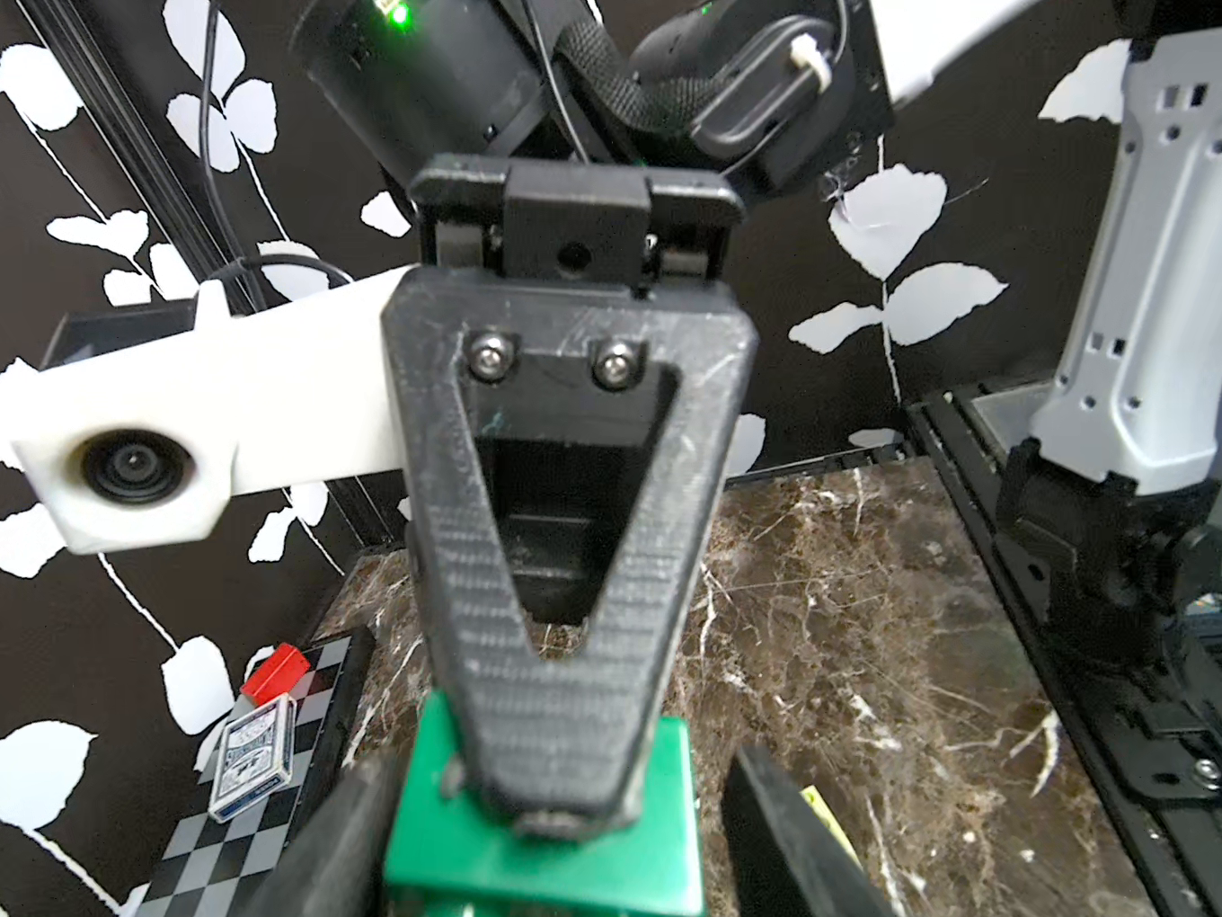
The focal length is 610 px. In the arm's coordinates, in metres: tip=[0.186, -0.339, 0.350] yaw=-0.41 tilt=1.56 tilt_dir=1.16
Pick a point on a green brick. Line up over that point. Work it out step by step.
Green brick: pixel (544, 876)
Going straight down, the gripper lands at: (553, 773)
Gap right in the picture ~ 0.008 m
Gap up in the picture ~ -0.027 m
Picture right, in the arm's axes = (cos(yaw), sin(yaw)) = (cos(-0.41), sin(-0.41)) = (0.917, -0.399)
Picture up, in the arm's axes = (-sin(yaw), cos(yaw)) = (0.399, 0.917)
Move = gap right * picture right + gap up * picture up = 0.008 * (0.917, -0.399) + (-0.027) * (0.399, 0.917) = (-0.003, -0.028) m
Target = tip + move = (0.186, -0.339) + (-0.003, -0.028) = (0.183, -0.367) m
Distance to move = sqrt((-0.003)**2 + (-0.028)**2) = 0.028 m
Lined up before moving (within 0.02 m)? 0.028 >= 0.02, so no
